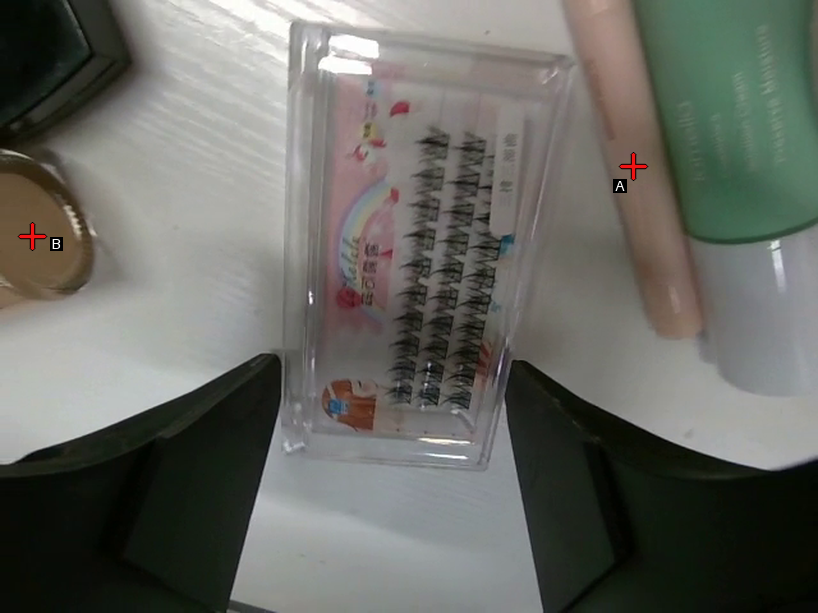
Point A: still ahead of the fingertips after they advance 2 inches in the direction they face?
no
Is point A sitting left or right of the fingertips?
right
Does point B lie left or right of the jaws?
left
